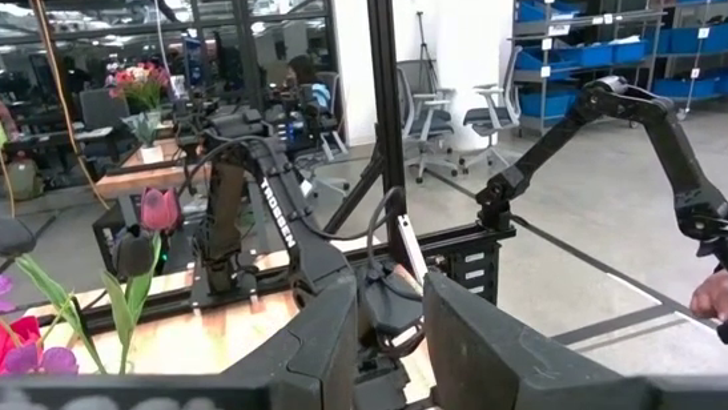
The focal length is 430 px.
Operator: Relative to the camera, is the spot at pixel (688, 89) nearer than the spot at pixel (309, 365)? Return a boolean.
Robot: false
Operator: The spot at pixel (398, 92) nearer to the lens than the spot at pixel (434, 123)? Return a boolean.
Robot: true
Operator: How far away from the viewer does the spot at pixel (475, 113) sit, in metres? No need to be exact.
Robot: That's 4.2 meters.
